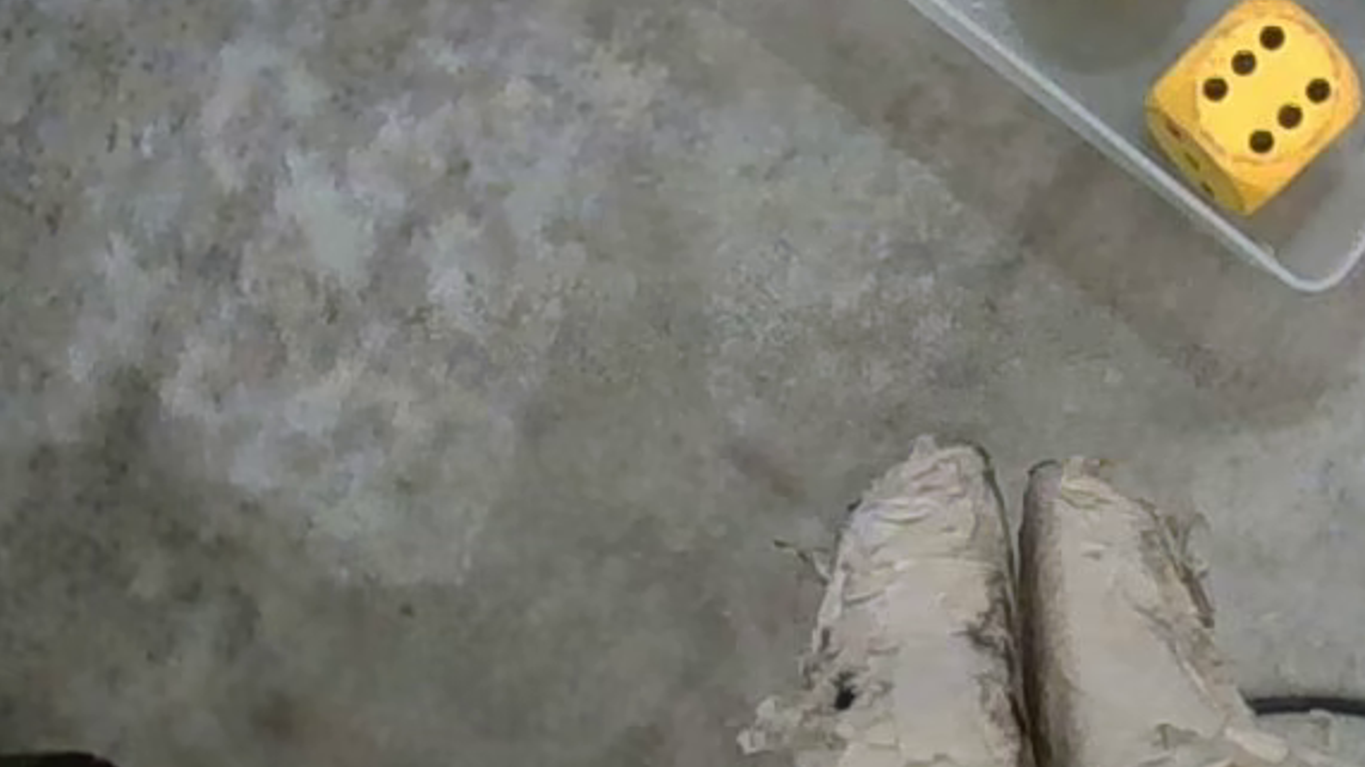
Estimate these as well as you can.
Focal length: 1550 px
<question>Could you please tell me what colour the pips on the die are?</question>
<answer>The pips on the die are black.</answer>
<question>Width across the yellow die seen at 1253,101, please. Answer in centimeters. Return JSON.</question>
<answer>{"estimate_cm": 5.7}</answer>
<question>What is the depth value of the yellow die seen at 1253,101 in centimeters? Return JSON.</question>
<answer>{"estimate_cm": 45.9}</answer>
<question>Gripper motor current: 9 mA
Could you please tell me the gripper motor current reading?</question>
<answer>The gripper motor current reading is 9 mA.</answer>
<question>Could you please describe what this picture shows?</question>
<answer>A gripper with two worn, pale fingers is above a mottled grey surface, with a yellow die in a clear plastic container at the top right.</answer>
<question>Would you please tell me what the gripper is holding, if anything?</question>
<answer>Nothing that can be seen.</answer>
